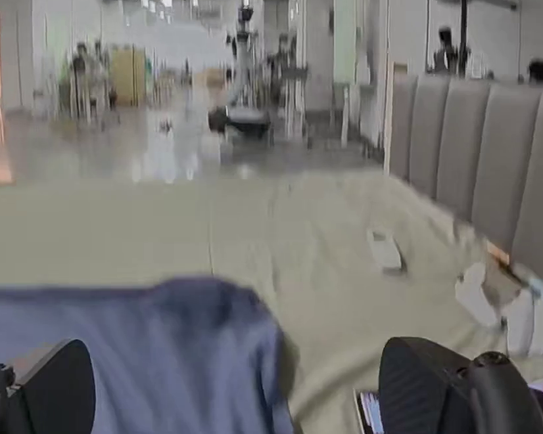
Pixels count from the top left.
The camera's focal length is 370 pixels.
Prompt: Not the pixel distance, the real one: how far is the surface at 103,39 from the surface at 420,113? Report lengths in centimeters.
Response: Straight line: 694.4 centimeters.

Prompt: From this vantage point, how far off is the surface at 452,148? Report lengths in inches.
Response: 34.6 inches from the camera.

